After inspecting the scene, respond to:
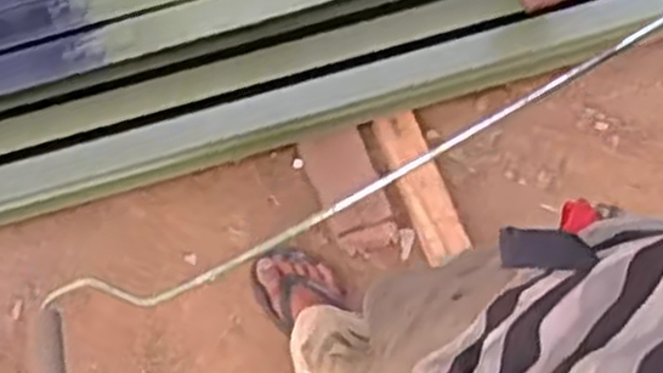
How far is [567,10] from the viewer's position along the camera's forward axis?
4.718ft

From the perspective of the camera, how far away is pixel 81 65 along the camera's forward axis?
4.161ft

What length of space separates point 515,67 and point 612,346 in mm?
1132

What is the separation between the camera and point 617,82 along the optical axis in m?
1.573

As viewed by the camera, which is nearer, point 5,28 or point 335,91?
point 5,28

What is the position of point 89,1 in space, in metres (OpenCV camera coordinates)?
(-0.335, -0.255, 1.285)

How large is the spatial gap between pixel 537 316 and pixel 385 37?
3.236 ft

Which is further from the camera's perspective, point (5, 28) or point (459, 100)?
point (459, 100)

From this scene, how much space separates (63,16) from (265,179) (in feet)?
1.304

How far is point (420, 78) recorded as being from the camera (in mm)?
1454

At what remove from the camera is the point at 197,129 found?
1.416 metres

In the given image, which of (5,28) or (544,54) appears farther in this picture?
(544,54)

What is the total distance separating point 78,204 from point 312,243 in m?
0.358

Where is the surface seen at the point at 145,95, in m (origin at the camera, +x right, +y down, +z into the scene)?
(-0.273, -0.134, 1.379)

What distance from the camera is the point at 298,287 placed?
137.1 centimetres

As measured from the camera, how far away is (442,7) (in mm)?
1417

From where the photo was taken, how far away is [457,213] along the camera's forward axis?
1443 mm

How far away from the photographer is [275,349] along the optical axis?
4.513 ft

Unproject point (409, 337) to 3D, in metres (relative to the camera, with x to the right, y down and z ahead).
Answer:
(0.056, 0.111, 0.729)

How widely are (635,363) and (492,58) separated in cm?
112.9

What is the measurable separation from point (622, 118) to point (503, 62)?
23.7cm
